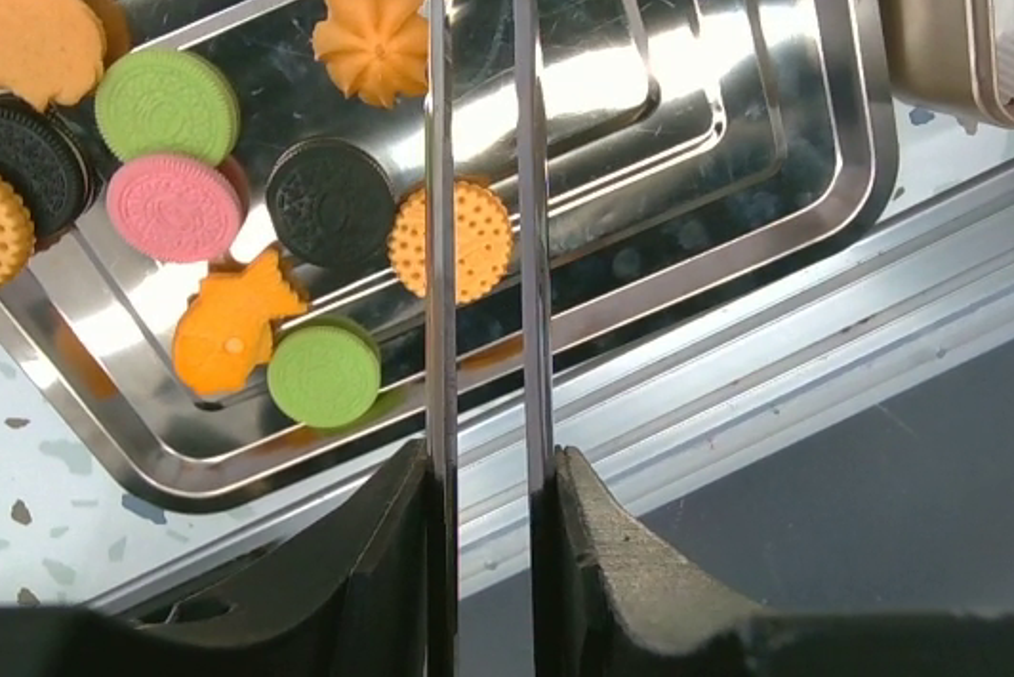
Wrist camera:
Edge to edge, how wide is the green cookie at pixel (164, 102)?
[1] 31 millimeters [2] 65 millimeters [3] 44 millimeters
3
which is nearer, the green cookie at pixel (164, 102) or the steel tray at pixel (723, 126)
[1] the green cookie [2] the steel tray
1
